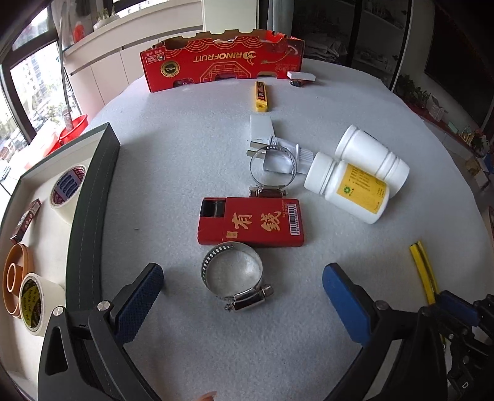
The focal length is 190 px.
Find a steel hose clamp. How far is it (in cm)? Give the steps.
Position in the image: (235, 274)
Opposite edges: (206, 287), (262, 263)
Apparent span = √((262 - 206)² + (287 - 263)²) = 61 px
Real span ≈ 3.7 cm
Depth = focal length × real span / apparent span = 190 × 3.7 / 61 = 11.5 cm
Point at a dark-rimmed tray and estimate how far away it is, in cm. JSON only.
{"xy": [90, 197], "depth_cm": 11.4}
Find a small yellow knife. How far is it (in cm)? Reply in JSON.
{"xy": [261, 96], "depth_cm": 22.5}
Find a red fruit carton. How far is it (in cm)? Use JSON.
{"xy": [222, 62], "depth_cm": 25.4}
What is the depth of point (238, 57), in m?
0.249
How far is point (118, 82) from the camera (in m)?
0.869
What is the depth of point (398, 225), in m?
0.129
